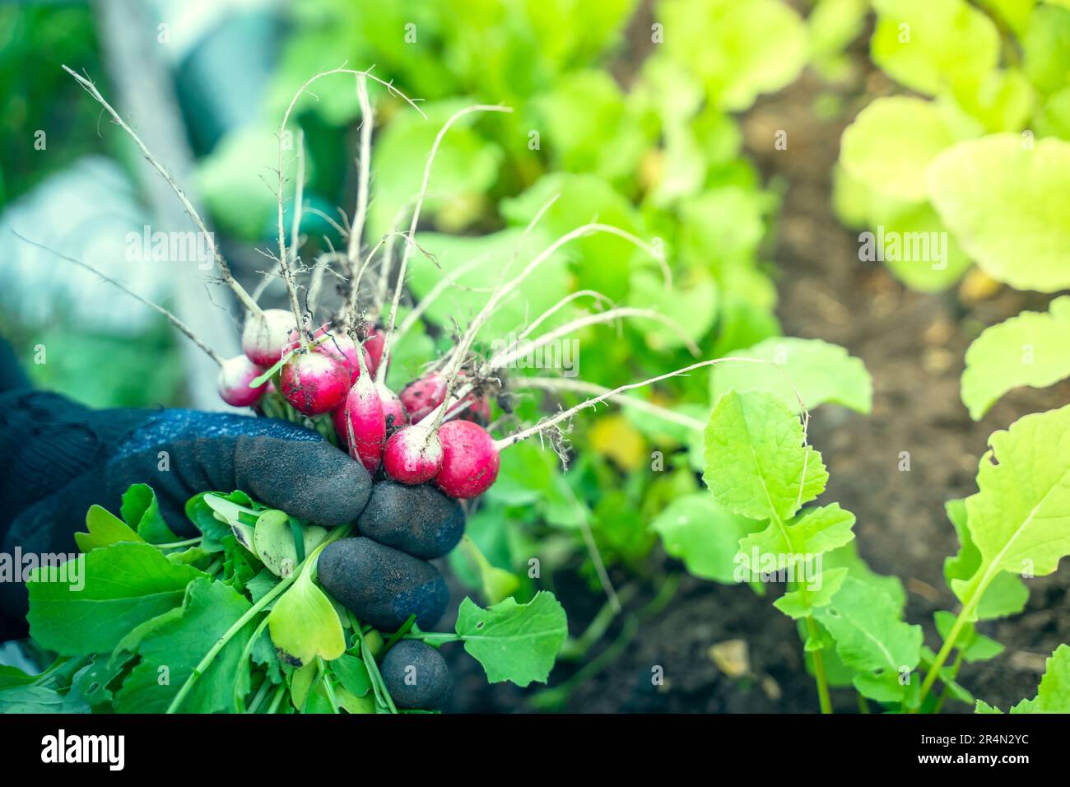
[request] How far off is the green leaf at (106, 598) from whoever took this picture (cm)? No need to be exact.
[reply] 31 cm
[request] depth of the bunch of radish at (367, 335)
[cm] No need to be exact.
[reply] 32 cm
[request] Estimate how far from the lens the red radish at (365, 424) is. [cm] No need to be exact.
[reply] 31 cm
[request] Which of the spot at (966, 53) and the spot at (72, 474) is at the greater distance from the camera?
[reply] the spot at (966, 53)
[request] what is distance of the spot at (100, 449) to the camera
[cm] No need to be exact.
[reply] 35 cm
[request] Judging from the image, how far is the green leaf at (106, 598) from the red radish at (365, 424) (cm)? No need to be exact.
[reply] 9 cm
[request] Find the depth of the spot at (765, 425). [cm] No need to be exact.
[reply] 32 cm
